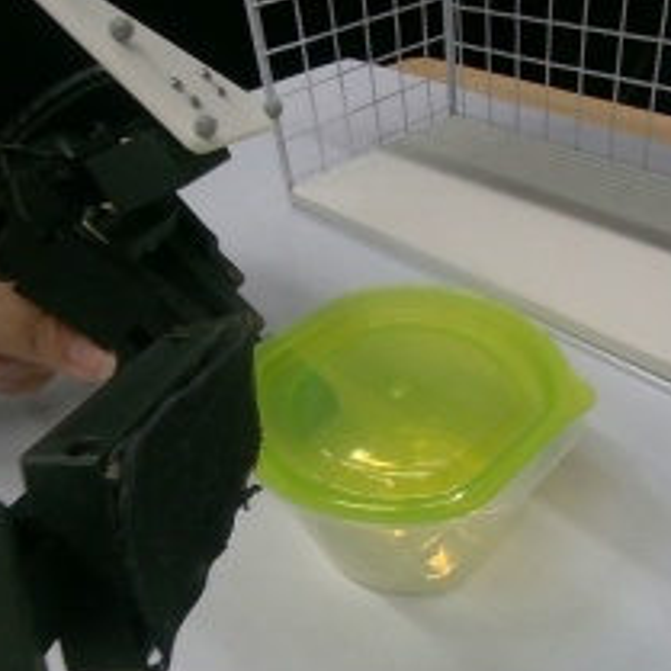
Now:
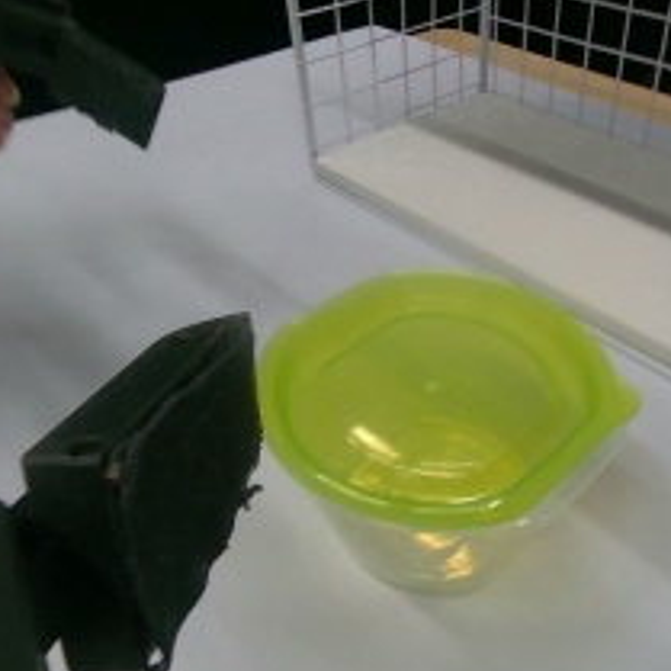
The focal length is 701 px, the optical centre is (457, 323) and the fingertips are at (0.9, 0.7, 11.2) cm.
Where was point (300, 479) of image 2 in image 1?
[275, 489]
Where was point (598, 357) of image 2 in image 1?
[556, 356]
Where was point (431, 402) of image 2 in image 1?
[397, 408]
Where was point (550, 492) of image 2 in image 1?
[510, 482]
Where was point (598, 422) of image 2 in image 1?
[556, 414]
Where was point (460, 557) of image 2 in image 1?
[438, 558]
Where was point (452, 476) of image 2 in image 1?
[419, 475]
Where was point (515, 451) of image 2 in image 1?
[478, 447]
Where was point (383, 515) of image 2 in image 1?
[357, 516]
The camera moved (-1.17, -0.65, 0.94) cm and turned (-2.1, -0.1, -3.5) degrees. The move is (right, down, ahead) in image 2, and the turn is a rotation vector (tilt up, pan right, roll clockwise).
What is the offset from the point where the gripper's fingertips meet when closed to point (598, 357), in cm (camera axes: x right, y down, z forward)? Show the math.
In image 1: (556, 356)
Lens distortion: small
Without the rotation = (556, 356) rotated by (2.1, 0.1, 3.5) degrees = (556, 336)
Disparity in x = 556 − 598 = -42 px
Pixels from centre = 556 − 457 = 99 px
Depth = (focal length × move right − pixels from centre × move ahead) ÷ disparity = (701 × (-1.17) − 99 × 0.94) ÷ (-42) = (-820.17 − 93.06) ÷ (-42) = -913.23 ÷ (-42) = 21.7 cm
Right of the camera = (x − centre x) × depth ÷ focal length = (598 − 457) × 21.7 ÷ 701 = 4.4 cm
Down from the camera = (y − centre y) × depth ÷ focal length = (357 − 323) × 21.7 ÷ 701 = 1.1 cm
From the fingertips = (right, down, depth) − fingertips = (4.4, 1.1, 21.7) − (0.9, 0.7, 11.2) = (3.5, 0.4, 10.5) cm
Between the fingers? no
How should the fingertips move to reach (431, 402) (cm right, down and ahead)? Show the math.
In image 1: (397, 408)
Lens distortion: small
Without the rotation = (397, 408) rotated by (2.1, 0.1, 3.5) degrees = (394, 378)
Disparity in x = 394 − 431 = -37 px
Pixels from centre = 394 − 457 = -63 px
Depth = (focal length × move right − pixels from centre × move ahead) ÷ disparity = (701 × (-1.17) − (-63) × 0.94) ÷ (-37) = (-820.17 − (-59.22)) ÷ (-37) = -760.95 ÷ (-37) = 20.6 cm
Right of the camera = (x − centre x) × depth ÷ focal length = (431 − 457) × 20.6 ÷ 701 = -0.8 cm
Down from the camera = (y − centre y) × depth ÷ focal length = (402 − 323) × 20.6 ÷ 701 = 2.3 cm
From the fingertips = (right, down, depth) − fingertips = (-0.8, 2.3, 20.6) − (0.9, 0.7, 11.2) = (-1.7, 1.6, 9.4) cm
Between the fingers? no
